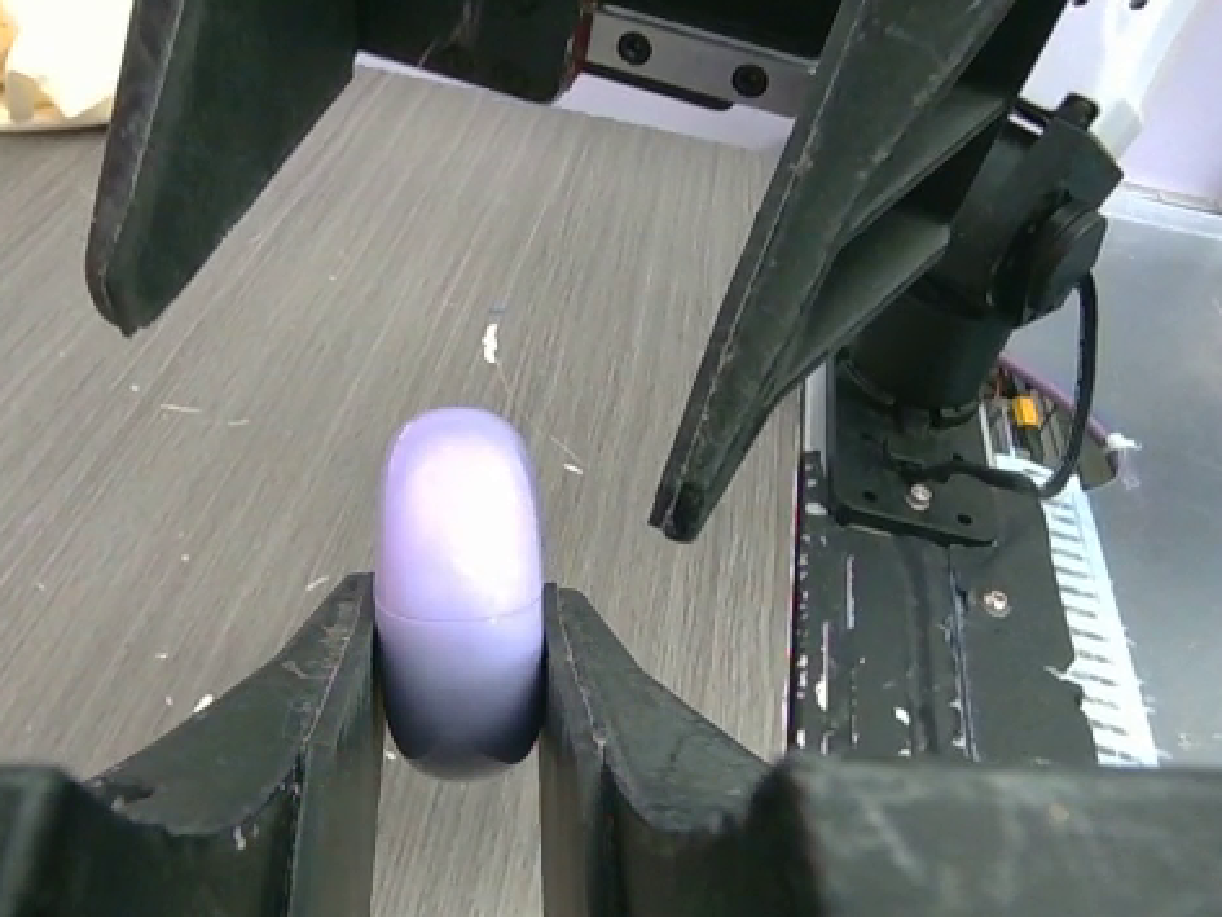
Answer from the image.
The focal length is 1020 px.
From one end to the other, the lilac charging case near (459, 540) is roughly 4.5 cm.
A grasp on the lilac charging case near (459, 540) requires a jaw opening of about 2.0 cm.
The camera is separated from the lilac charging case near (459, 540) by 11.6 cm.
